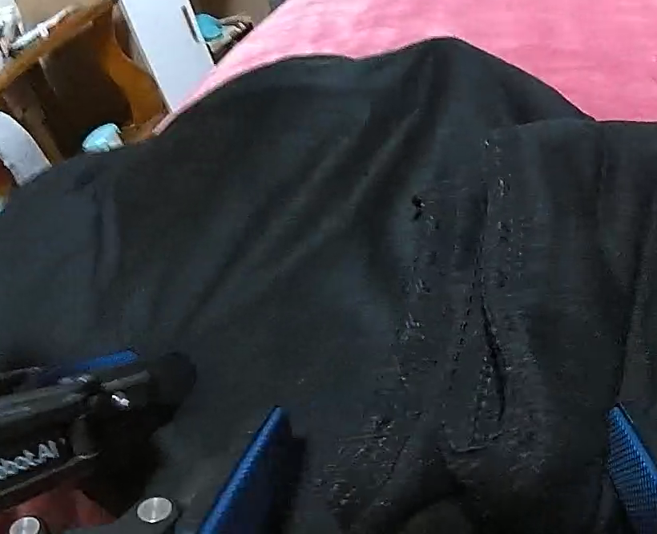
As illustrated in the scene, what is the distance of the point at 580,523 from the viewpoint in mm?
80

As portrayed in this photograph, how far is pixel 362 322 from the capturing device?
0.149 meters

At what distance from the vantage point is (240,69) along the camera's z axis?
0.425 meters

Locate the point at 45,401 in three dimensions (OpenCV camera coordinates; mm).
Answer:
(-84, 37, 121)

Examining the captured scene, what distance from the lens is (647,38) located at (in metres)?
0.247

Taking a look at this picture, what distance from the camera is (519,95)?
7.21 inches

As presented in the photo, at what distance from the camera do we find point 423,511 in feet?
0.320

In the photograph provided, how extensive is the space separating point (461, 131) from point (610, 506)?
0.480 feet

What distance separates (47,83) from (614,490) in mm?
1788

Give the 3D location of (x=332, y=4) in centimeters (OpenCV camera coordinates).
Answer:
(-0.9, -28.8, 49.1)

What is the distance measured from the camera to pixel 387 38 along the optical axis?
1.156ft

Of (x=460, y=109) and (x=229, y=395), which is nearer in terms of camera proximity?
(x=229, y=395)

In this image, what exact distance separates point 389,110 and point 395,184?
0.042 metres

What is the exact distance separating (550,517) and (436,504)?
25mm

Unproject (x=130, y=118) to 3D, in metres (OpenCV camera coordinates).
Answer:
(-0.633, -0.449, 1.399)

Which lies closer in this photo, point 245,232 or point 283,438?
point 283,438

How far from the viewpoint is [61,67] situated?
4.432 feet

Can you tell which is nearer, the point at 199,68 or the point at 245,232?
the point at 245,232

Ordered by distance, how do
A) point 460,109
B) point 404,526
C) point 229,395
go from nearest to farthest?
1. point 404,526
2. point 229,395
3. point 460,109

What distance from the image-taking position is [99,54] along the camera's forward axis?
126.7 cm

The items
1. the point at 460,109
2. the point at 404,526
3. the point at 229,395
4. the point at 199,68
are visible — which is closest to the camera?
the point at 404,526

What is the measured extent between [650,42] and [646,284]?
23.3 centimetres
